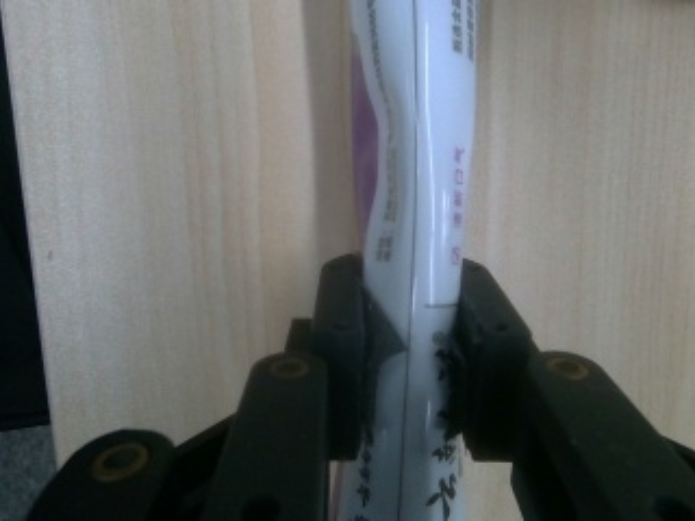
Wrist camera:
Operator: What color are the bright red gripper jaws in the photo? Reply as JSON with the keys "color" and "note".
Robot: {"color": "black", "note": "The gripper jaws are black, not bright red."}
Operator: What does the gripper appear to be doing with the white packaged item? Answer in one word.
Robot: Grasping
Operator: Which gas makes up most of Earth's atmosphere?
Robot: Nitrogen makes up most of Earth's atmosphere.
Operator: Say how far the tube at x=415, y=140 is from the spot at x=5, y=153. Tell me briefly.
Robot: Estimated: 24.1 centimetres.
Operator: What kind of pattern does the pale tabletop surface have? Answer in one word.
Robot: Woodgrain
